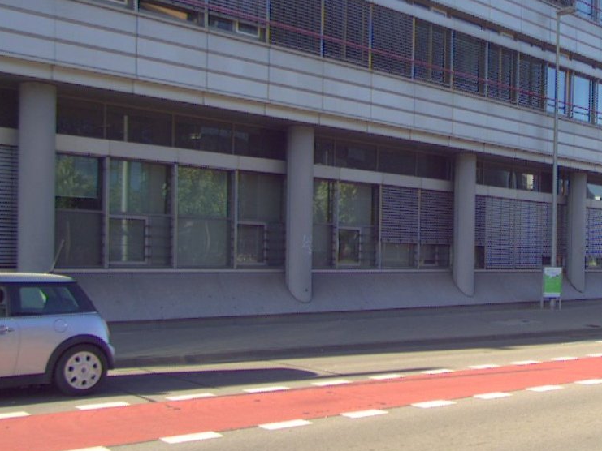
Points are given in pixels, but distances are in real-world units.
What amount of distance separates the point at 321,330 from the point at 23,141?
6.36 m

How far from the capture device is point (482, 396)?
30.1ft

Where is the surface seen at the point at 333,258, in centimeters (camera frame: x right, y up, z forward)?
(84, -80, 2015)

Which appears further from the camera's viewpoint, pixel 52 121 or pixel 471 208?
pixel 471 208

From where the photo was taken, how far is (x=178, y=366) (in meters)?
12.2

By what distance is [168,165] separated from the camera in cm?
1746

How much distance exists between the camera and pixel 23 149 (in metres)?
14.8

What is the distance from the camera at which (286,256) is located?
19.0 metres

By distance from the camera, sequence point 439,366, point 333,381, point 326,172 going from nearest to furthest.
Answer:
point 333,381 < point 439,366 < point 326,172

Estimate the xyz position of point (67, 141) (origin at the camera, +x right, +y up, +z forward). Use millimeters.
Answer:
(-4320, 1491, 15762)

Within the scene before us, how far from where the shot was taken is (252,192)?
742 inches

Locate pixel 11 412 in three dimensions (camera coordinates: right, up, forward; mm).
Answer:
(-2903, -1835, 8475)

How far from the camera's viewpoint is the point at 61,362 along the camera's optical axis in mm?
9597

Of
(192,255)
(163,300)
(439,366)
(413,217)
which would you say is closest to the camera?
(439,366)

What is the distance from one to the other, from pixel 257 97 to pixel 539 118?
10.3 metres

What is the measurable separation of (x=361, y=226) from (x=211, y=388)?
36.8 ft

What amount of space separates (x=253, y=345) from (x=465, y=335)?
4.97 meters

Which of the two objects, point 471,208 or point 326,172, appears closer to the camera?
point 326,172

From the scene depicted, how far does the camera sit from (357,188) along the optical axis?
2101cm

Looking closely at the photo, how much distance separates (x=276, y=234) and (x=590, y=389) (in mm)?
10488

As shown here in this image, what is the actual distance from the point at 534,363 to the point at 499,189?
12512mm

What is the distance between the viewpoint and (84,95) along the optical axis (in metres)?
16.2

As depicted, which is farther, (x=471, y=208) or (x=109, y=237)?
(x=471, y=208)
